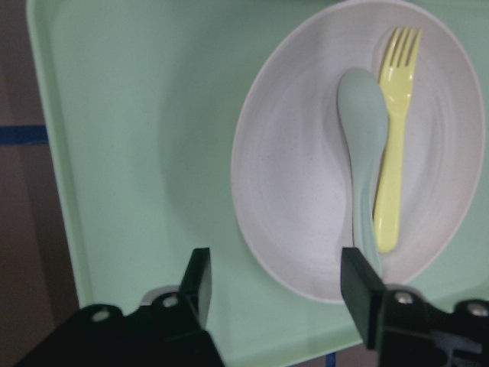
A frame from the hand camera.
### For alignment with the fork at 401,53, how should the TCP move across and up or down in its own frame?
The sideways and vertical offset from the gripper's axis to the fork at 401,53 is 87 mm to the right and 106 mm up.

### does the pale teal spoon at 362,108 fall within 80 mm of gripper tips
No.

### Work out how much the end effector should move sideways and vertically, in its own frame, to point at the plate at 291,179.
The alignment correction needed for the plate at 291,179 in the end effector's frame is 14 mm to the right and 23 mm up.

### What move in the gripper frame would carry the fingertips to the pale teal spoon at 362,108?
It's 62 mm to the right, 69 mm up and 102 mm forward.

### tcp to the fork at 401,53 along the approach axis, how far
About 106 mm along the axis.

